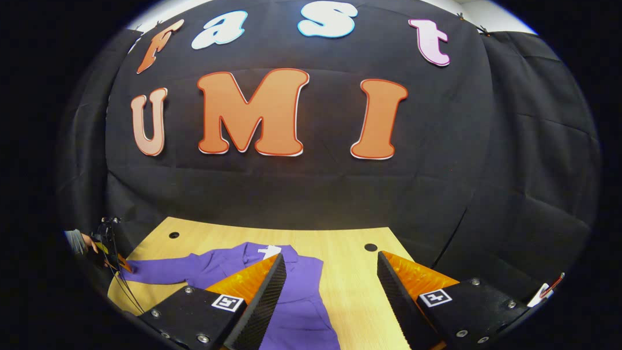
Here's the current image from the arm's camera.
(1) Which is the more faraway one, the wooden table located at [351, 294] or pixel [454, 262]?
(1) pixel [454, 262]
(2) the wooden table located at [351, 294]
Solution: 1
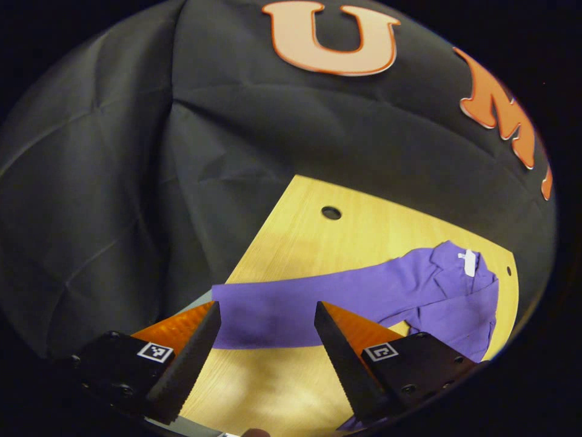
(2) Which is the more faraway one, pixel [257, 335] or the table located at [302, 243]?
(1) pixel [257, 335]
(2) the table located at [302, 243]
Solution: 2
